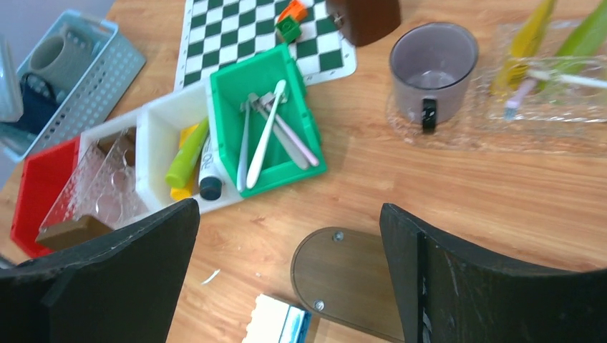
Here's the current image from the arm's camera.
Is the green tube @ x=180, y=171 inside 0.2 m of the manipulator's finger tips?
no
If I wanted my jaws lined up with the white toothbrush @ x=262, y=146, how far would I slide sideways?
Close to 0.045 m left.
Quick check: fingertips to the white toothbrush @ x=262, y=146, along the approach axis, how far?
About 0.202 m.
Is it a move to the right to line the TCP up with the grey mug @ x=435, y=50?
yes
Is the yellow tube @ x=527, y=39 located at the right of the gripper, in this picture?
yes
